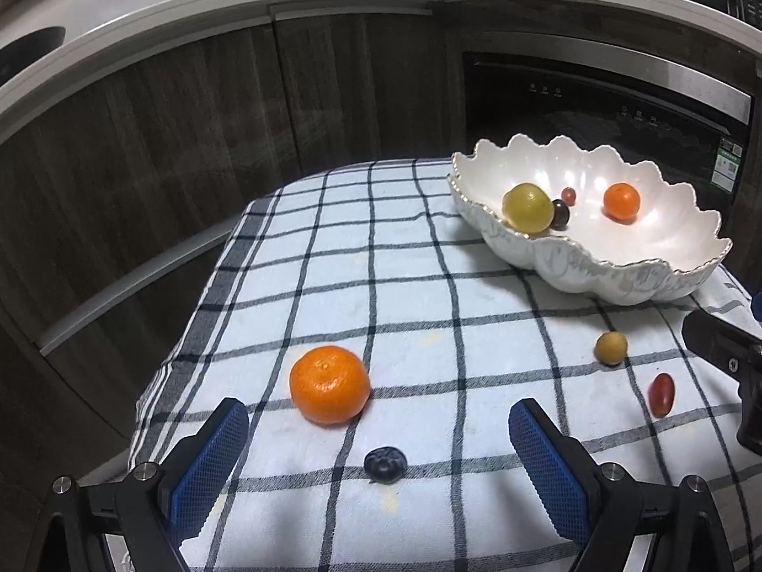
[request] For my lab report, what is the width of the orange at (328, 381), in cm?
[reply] 4 cm.
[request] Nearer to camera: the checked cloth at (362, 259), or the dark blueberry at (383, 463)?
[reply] The dark blueberry.
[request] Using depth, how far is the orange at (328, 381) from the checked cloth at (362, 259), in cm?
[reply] 16 cm.
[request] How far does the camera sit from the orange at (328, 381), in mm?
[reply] 171 mm.
